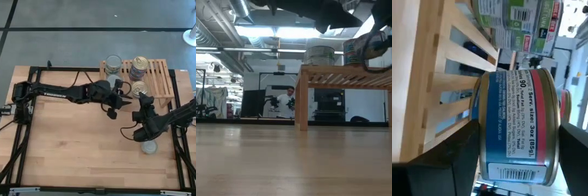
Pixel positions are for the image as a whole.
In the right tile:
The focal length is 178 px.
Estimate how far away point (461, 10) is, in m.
0.173
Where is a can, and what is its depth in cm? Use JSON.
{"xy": [516, 133], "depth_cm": 9.4}
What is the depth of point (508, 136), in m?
0.094
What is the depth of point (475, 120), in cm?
9.9
